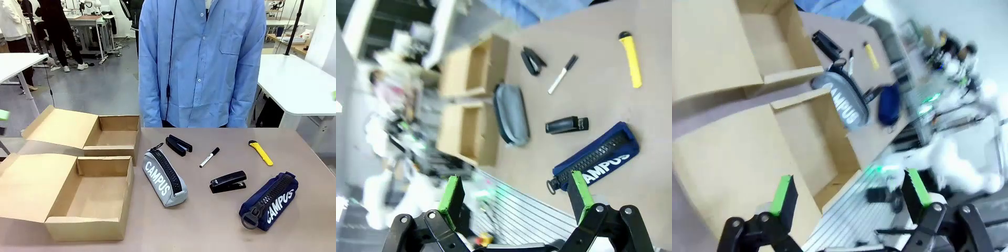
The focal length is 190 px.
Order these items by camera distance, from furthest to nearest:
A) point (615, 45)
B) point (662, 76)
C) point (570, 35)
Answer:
point (570, 35) > point (615, 45) > point (662, 76)

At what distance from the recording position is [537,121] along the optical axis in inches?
23.33

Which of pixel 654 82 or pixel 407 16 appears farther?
pixel 407 16

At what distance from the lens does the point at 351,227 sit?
2.580 meters

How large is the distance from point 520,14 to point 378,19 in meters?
5.128

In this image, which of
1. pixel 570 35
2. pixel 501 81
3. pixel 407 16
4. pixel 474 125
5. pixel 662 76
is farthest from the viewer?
pixel 407 16

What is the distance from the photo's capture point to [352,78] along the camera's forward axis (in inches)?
145.99

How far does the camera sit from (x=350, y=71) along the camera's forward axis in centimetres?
342.4

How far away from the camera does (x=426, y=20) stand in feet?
14.743

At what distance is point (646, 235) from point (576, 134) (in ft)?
1.406

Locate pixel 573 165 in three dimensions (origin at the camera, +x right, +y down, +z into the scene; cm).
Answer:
(14.4, 7.4, 37.8)

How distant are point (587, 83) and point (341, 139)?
4.942m

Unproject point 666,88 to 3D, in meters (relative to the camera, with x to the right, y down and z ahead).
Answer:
(0.339, -0.085, 0.287)

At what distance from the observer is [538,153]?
0.577m

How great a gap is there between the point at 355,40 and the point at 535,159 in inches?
207.52

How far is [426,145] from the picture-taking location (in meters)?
2.288

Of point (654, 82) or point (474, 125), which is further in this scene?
point (474, 125)

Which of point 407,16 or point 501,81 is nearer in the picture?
point 501,81

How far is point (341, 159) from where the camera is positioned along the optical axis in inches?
127.73

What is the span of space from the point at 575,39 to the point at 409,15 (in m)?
5.448

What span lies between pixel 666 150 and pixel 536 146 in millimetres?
379

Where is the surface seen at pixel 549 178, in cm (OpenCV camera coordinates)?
(13.3, 14.1, 53.2)

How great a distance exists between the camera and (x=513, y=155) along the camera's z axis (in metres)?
0.670
